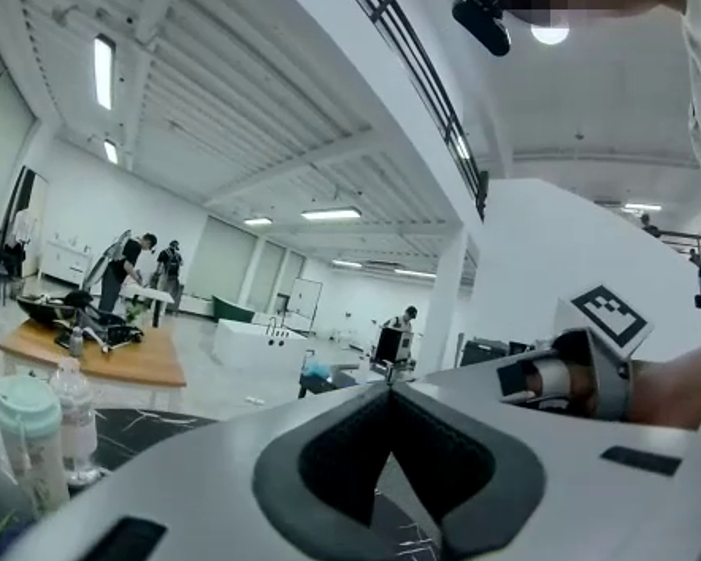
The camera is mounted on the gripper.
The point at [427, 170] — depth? 6.2 feet
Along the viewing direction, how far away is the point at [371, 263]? 20.1 feet
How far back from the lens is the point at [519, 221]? 10.1 feet
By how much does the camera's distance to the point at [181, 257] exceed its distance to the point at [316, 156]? 8.5 feet
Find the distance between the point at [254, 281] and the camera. 20.1 feet
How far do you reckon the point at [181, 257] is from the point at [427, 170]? 18.0 feet
